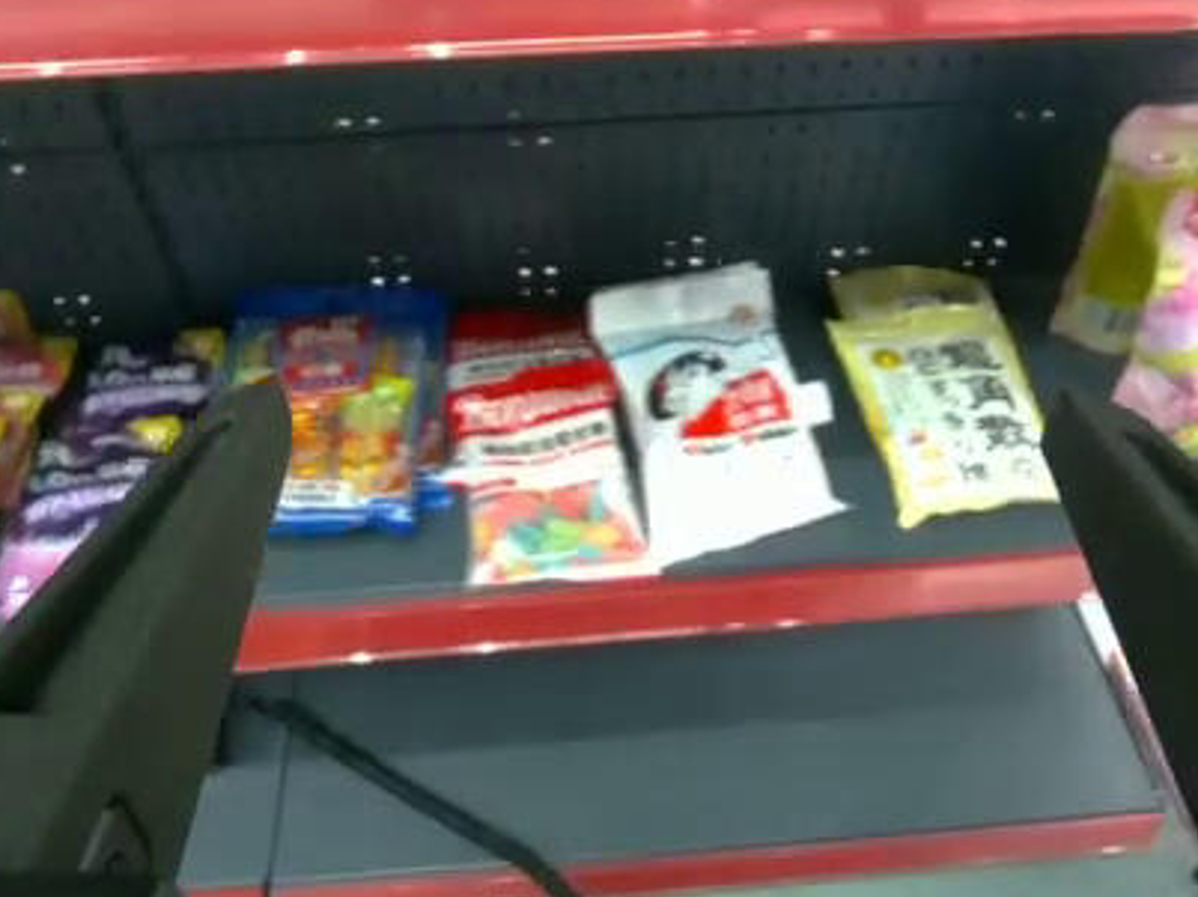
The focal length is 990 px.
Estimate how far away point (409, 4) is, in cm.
34.6
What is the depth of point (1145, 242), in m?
0.716
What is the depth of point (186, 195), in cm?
73.0
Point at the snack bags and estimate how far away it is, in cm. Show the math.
Pixel: (540, 490)
Edges: (449, 463), (619, 431)
Span in pixels = sqrt((619 - 449)^2 + (463 - 431)^2) = 173 px
True span: about 12.0 cm
Depth = focal length * true span / span in pixels = 990 * 12.0 / 173 = 68.7 cm
